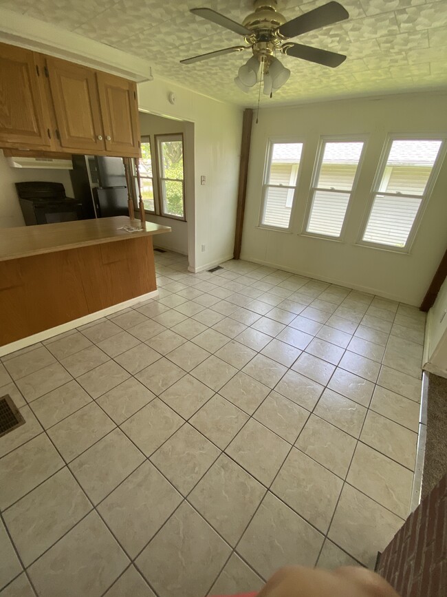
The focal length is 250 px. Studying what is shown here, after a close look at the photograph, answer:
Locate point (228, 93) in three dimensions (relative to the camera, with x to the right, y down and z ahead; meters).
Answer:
(0.07, -2.68, 3.29)

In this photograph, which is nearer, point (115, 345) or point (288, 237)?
point (115, 345)

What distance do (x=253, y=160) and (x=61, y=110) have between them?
2989 millimetres

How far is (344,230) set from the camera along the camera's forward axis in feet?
12.4

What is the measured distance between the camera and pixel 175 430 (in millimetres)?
1738

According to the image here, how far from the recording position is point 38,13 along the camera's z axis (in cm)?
175

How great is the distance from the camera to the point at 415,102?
2898 mm

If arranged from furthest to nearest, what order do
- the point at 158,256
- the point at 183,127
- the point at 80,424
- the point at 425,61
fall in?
the point at 158,256, the point at 183,127, the point at 425,61, the point at 80,424

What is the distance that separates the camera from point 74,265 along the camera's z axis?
2.55 metres

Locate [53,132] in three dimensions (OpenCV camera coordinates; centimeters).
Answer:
(-142, -139, 210)

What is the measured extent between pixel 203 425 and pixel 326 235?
3401 millimetres

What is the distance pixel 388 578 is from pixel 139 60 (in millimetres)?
3832

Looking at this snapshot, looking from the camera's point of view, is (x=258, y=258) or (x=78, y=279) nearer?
(x=78, y=279)

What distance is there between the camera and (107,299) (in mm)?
2969

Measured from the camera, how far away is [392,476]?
1529mm

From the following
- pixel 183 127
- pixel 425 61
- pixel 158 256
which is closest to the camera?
pixel 425 61

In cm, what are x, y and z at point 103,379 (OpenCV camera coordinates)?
(-101, 68, 211)

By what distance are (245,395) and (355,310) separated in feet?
7.23

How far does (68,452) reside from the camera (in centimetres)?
157

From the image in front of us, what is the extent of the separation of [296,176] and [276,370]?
10.4 ft

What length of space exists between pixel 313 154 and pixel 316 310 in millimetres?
2330

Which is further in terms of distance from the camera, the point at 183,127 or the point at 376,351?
the point at 183,127

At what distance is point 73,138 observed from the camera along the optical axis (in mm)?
2209
